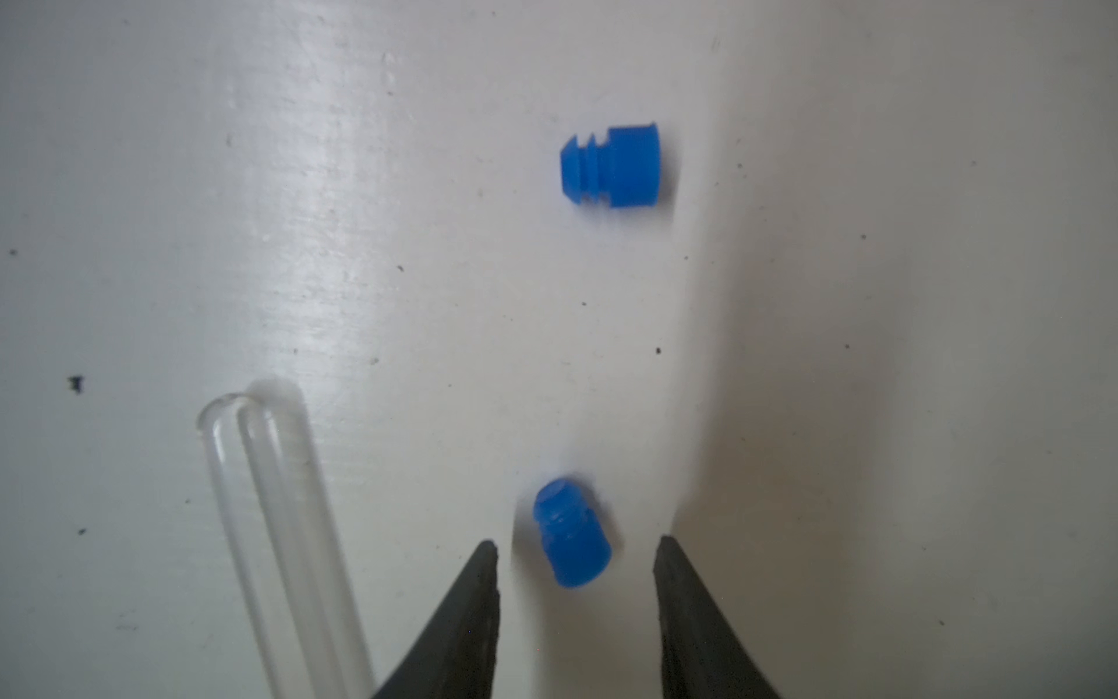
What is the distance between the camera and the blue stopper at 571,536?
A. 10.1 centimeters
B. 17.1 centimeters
A
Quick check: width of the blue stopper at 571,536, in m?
0.016 meters
